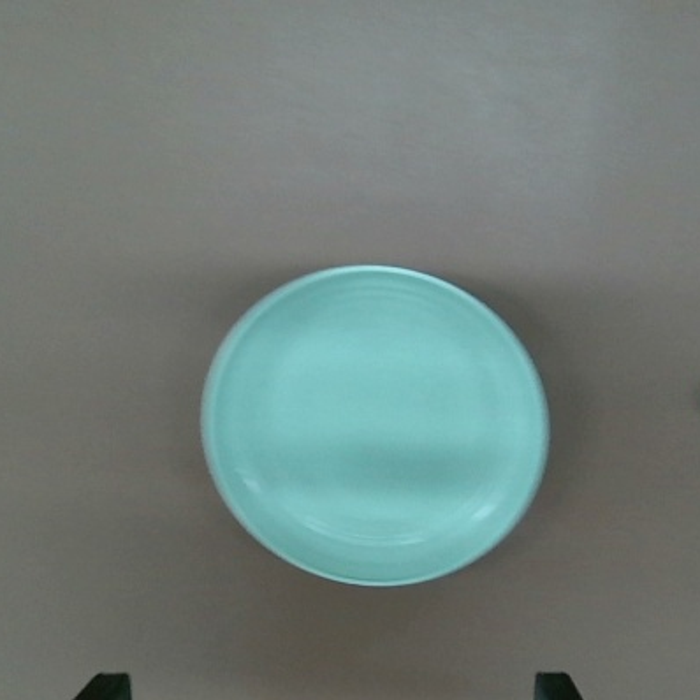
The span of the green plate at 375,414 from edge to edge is 19.9 cm.
